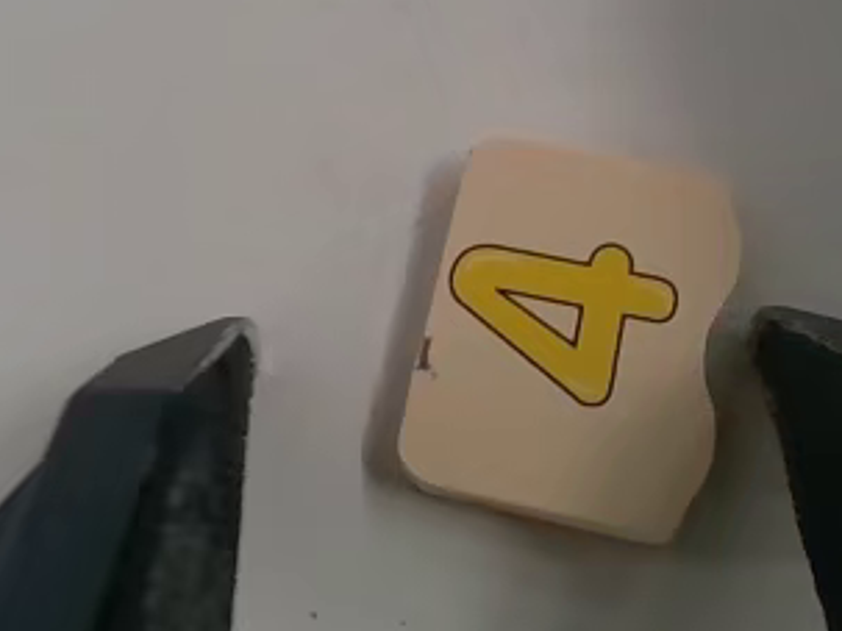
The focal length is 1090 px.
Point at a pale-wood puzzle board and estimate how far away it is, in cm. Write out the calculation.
Location: (557, 404)
Endpoints: (431, 313), (701, 363)
Span in pixels = √((701 - 431)² + (363 - 313)²) = 275 px
True span ≈ 2.5 cm
Distance = focal length × true span / span in pixels = 1090 × 2.5 / 275 = 9.9 cm
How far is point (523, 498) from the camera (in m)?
0.09
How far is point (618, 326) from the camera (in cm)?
9.9
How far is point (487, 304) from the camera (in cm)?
10.1
